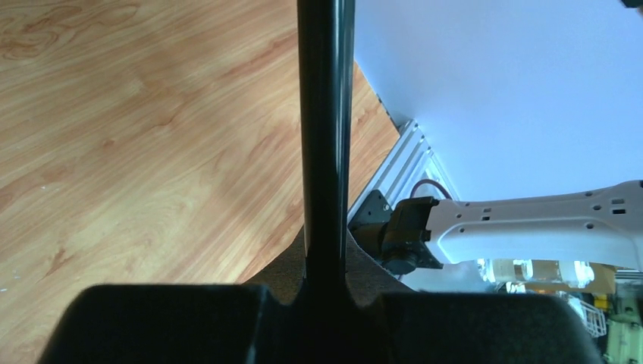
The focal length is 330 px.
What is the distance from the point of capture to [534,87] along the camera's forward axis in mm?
523

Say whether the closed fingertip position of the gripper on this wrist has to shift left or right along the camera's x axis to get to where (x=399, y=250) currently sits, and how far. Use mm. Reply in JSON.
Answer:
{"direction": "right", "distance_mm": 90}

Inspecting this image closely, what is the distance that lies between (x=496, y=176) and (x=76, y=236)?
68.6 cm

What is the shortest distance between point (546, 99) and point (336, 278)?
1.922 feet

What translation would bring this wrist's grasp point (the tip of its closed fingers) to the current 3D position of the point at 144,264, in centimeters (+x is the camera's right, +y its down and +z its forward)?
(-17.6, 5.9, 16.5)

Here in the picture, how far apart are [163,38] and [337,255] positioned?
38.0cm

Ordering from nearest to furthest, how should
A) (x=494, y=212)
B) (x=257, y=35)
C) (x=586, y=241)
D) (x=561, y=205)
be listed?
1. (x=586, y=241)
2. (x=561, y=205)
3. (x=494, y=212)
4. (x=257, y=35)

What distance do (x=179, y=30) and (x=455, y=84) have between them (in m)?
0.455

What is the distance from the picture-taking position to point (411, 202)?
42.7cm

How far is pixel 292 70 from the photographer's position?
1.590 ft

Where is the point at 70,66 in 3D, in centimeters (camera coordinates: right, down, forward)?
(-23.9, -11.1, 30.1)

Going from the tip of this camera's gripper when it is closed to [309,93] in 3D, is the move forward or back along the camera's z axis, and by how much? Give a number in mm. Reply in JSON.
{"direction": "back", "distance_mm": 82}

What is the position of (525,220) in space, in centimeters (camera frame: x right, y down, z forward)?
(19.9, 3.5, 32.6)

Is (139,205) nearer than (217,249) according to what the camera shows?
Yes

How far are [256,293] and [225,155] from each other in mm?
377

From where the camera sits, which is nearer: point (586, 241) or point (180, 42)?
point (586, 241)

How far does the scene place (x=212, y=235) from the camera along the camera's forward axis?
1.194 ft

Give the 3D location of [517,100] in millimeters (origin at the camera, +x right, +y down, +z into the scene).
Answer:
(321, -143, 548)

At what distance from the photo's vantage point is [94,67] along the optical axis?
1.028 feet

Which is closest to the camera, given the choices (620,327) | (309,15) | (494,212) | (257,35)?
(309,15)

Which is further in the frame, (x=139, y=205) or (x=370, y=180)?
(x=370, y=180)

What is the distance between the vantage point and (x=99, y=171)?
30.3 centimetres

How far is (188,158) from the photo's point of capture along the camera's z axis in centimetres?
36.0

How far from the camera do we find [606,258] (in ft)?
0.924

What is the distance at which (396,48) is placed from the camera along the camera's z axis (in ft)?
1.961

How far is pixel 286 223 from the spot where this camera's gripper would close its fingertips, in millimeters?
290
